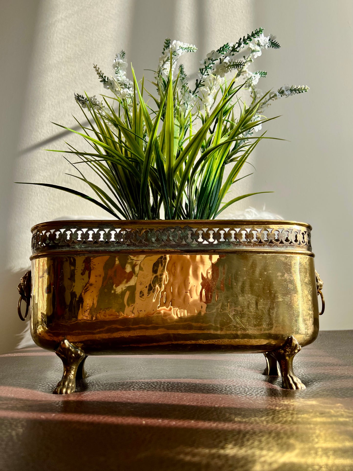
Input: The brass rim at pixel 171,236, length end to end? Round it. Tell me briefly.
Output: That's around 10 inches.
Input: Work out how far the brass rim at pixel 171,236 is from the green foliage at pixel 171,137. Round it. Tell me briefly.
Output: ~4 inches
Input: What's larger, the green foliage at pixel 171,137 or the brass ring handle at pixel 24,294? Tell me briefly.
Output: It'd be the green foliage.
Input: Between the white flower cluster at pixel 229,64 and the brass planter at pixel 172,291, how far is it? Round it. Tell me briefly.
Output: Approximately 9 inches.
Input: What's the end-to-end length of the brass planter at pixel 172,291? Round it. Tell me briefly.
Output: My estimate is 11 inches.
